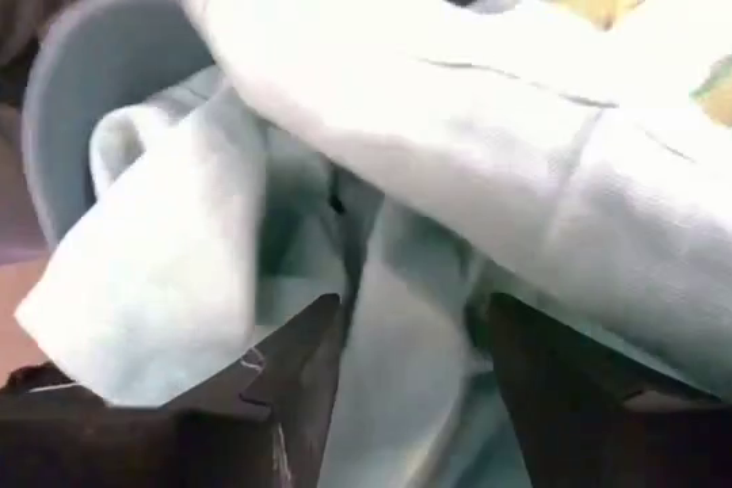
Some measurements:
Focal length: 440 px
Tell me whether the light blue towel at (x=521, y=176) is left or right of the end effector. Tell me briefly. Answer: The light blue towel at (x=521, y=176) is positioned to the gripper's right.
